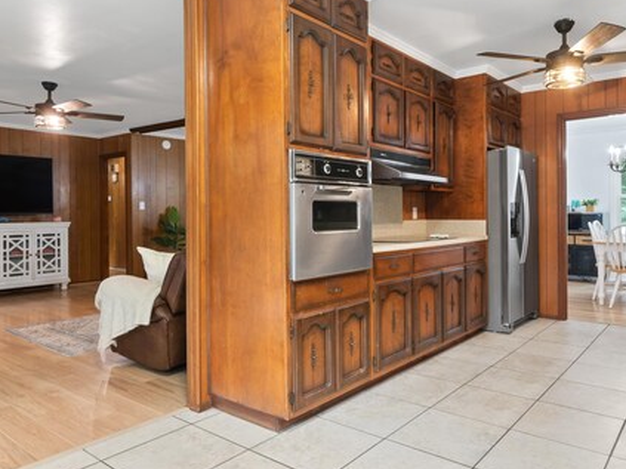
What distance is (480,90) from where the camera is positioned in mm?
4311

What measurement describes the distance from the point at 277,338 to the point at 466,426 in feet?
3.54

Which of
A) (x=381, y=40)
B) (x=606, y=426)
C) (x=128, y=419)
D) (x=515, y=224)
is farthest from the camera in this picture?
(x=515, y=224)

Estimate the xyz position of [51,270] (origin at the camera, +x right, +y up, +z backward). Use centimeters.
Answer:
(-372, -50, -745)

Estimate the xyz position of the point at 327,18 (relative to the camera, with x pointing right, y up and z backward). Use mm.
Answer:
(89, 1203, -2674)

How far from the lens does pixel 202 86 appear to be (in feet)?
9.23

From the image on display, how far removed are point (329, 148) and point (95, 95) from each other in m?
4.23

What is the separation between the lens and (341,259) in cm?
272

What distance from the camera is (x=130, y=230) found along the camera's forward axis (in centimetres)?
791

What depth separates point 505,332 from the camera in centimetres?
425

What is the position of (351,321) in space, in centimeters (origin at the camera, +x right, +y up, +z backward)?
(23, -51, -284)

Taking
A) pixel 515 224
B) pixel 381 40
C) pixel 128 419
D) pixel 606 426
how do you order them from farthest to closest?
pixel 515 224
pixel 381 40
pixel 128 419
pixel 606 426

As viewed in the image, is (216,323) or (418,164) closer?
(216,323)

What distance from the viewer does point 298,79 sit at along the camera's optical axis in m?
2.50

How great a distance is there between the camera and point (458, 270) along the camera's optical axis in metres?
3.89

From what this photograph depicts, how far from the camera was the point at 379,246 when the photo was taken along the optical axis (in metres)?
3.12

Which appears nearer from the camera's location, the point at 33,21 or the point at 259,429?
the point at 259,429

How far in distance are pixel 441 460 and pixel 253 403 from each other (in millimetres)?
1024

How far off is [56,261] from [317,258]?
6171 mm

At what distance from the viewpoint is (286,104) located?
2437mm

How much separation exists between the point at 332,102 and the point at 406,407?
1.78m

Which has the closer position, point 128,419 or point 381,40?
point 128,419

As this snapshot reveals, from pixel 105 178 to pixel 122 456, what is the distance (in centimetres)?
681
